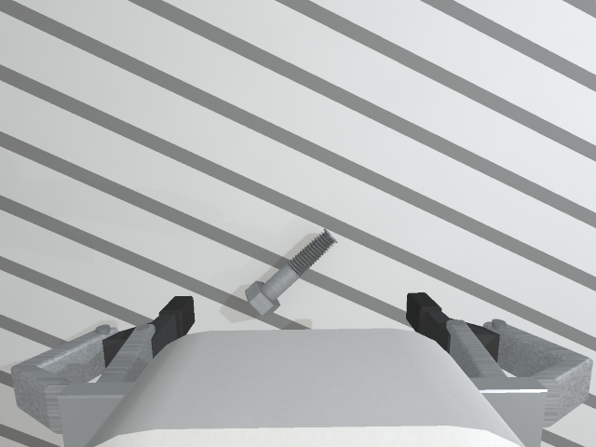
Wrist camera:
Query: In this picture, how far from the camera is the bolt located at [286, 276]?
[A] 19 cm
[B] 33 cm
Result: [A] 19 cm
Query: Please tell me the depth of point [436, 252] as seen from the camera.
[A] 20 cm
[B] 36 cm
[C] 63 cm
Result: [A] 20 cm
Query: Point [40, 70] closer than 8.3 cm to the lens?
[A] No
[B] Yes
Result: [A] No
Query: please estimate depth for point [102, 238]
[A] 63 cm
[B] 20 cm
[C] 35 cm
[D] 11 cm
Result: [B] 20 cm
